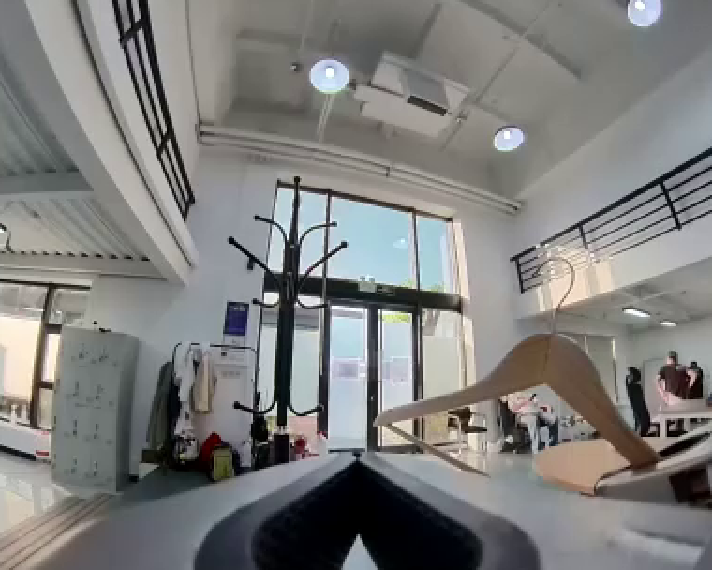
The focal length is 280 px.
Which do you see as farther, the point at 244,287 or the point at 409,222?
the point at 409,222

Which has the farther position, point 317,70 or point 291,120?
point 291,120

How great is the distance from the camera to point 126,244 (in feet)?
9.091

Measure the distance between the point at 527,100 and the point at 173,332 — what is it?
245.72 inches

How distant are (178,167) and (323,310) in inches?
105.85

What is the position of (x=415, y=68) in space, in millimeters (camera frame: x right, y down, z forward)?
(767, -2842, 3215)

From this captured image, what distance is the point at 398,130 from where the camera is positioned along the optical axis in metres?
4.572

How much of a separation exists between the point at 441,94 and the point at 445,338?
3641mm

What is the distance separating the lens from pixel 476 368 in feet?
13.553

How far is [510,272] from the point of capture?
4.925 metres

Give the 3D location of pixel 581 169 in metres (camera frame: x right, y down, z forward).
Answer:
(3.692, -1.965, 3.817)

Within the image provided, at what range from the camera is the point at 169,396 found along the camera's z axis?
2.616 meters

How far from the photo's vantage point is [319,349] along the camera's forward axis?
3863mm

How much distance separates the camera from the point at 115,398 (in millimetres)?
2289

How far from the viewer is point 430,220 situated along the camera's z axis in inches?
201.79

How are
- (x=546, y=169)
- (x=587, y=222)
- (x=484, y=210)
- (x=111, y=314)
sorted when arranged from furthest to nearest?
(x=484, y=210) → (x=546, y=169) → (x=587, y=222) → (x=111, y=314)

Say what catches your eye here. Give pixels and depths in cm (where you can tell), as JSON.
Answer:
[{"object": "hanger", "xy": [536, 377]}, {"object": "rack", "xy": [289, 325], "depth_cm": 77.7}]

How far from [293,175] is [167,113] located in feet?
7.325
